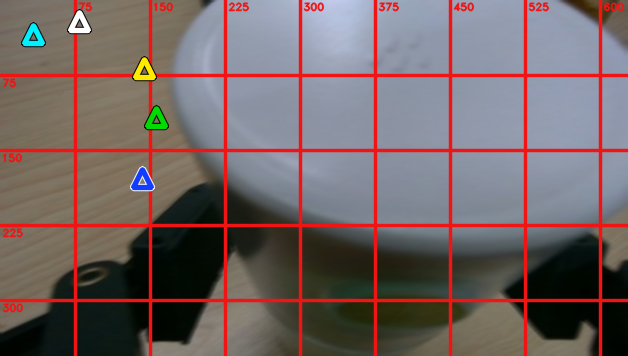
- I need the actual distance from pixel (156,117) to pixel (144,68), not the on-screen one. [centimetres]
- Approximately 6 cm.
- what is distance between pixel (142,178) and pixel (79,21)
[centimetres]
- The distance is about 21 cm.
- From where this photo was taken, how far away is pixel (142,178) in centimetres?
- Its depth is about 20 cm.
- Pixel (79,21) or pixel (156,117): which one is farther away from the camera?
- Pixel (79,21) sits farther back.
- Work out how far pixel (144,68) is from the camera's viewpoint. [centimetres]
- Estimated at 26 cm.
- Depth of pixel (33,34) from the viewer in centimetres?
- Roughly 28 cm.
